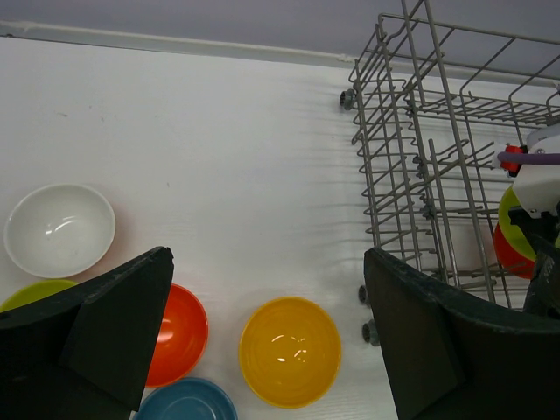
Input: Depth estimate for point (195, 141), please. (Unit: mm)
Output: 525 millimeters
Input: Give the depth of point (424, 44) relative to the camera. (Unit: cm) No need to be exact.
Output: 60 centimeters
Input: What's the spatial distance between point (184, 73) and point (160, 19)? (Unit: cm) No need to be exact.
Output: 8 centimeters
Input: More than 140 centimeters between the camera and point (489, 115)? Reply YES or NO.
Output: NO
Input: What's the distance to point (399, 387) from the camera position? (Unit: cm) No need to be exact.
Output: 11 centimeters
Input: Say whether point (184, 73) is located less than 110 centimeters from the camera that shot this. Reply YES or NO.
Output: YES
